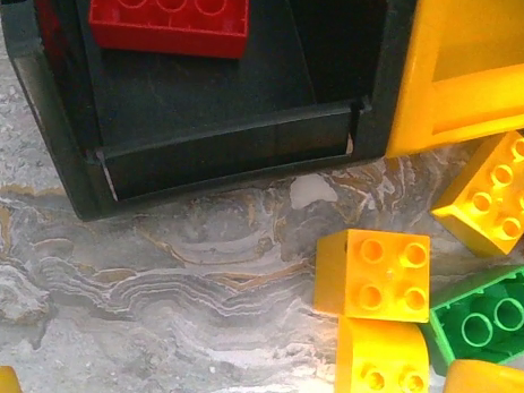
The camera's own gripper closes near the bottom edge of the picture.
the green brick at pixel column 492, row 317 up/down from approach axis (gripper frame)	1.6 inches down.
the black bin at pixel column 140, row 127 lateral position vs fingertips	1.5 inches to the left.
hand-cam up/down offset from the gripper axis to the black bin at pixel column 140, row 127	1.0 inches up.
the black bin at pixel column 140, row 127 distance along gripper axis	4.9 inches.
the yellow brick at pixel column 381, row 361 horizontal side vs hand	Right.
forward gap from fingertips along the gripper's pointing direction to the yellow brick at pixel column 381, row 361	2.6 inches.
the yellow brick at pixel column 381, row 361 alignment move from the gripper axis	2.4 inches to the right; 2.1 inches down.
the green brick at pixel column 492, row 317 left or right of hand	Right.
